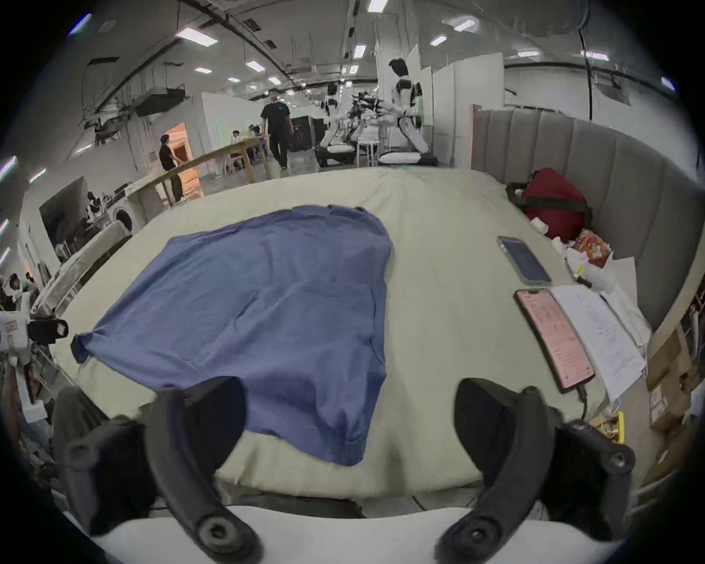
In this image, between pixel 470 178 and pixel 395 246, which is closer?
pixel 395 246

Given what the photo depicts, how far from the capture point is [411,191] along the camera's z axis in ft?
2.001

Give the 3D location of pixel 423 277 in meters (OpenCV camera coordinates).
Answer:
(0.105, -0.007, 0.303)

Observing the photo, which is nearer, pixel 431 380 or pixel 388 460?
pixel 388 460

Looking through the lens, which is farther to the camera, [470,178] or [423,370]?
[470,178]

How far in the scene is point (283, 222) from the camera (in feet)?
1.505

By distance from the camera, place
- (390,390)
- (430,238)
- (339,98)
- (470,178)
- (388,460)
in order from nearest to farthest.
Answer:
(388,460) → (390,390) → (430,238) → (470,178) → (339,98)

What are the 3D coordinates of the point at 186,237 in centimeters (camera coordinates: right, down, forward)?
(-50.0, -13.4, 50.1)

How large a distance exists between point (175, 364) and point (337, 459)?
0.230 m

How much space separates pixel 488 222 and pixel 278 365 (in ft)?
1.726

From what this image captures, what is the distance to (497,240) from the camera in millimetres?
370

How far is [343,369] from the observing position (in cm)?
19.5

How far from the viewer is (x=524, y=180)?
554mm

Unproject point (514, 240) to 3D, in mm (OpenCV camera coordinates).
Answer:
(352, -90, 367)

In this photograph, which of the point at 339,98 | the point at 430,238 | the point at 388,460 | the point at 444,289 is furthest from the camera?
the point at 339,98

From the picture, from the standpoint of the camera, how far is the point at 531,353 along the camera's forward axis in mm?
188

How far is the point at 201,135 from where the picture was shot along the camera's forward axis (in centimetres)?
431.1

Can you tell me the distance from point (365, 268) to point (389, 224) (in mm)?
169

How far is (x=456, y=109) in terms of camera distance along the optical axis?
2.123 meters

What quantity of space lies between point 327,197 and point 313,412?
579 mm

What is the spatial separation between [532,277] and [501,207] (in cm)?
34.5

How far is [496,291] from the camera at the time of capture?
27.0 cm

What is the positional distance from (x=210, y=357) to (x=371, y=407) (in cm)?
19.7
